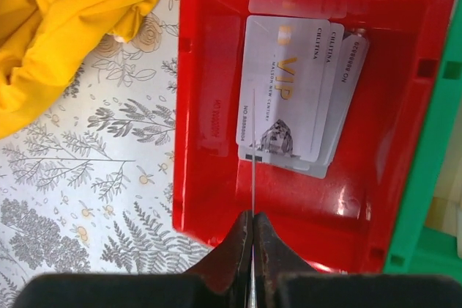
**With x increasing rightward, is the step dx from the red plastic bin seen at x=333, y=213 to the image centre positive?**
No.

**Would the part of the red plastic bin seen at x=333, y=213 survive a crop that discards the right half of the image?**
No.

